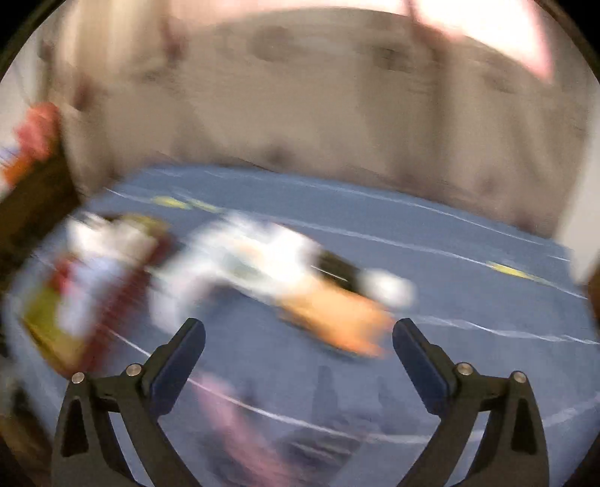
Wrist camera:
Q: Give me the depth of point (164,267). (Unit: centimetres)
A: 26.3 centimetres.
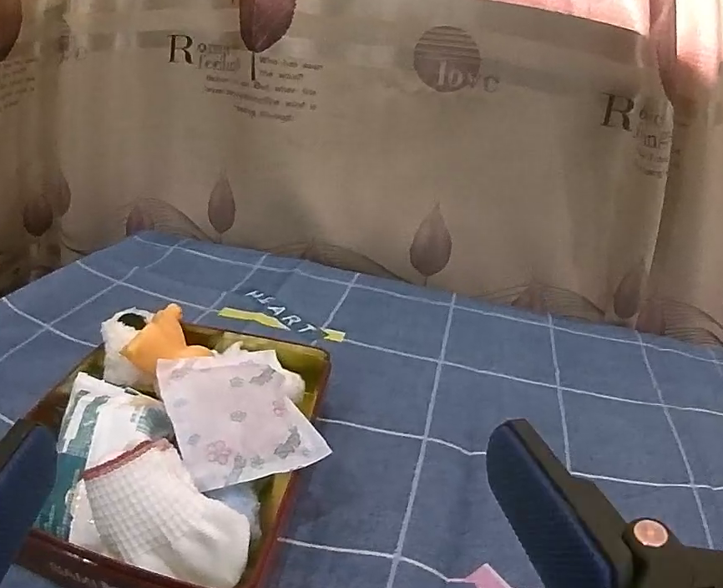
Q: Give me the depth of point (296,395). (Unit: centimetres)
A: 36.8 centimetres.
